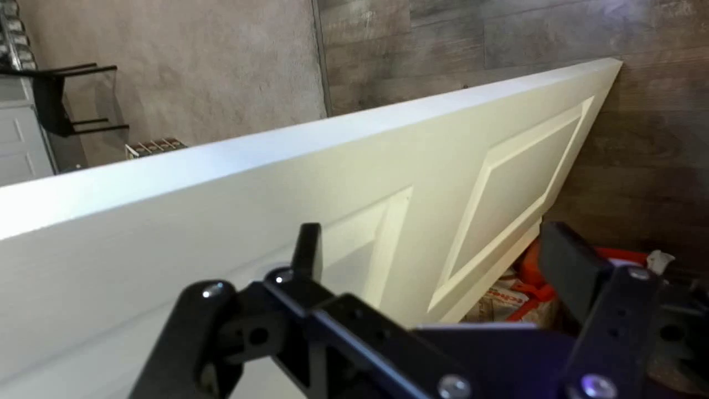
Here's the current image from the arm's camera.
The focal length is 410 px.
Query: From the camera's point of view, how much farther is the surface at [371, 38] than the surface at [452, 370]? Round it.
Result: about 152 cm
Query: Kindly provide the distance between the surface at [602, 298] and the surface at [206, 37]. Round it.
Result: about 251 cm
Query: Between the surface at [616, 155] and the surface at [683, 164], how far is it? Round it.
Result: about 16 cm
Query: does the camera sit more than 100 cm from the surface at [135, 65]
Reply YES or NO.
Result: YES
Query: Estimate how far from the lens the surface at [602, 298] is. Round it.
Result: about 10 cm
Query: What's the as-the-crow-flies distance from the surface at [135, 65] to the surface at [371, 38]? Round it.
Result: about 205 cm
